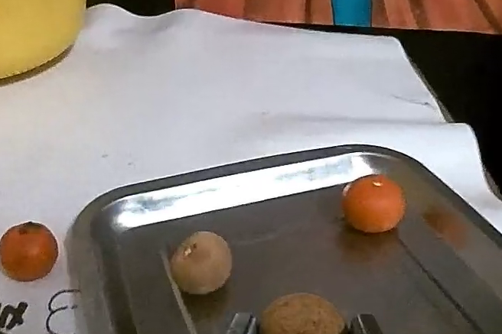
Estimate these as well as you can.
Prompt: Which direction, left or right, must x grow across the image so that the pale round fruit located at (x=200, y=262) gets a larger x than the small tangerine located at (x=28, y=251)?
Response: right

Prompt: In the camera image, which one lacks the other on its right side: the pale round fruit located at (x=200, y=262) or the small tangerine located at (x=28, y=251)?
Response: the pale round fruit

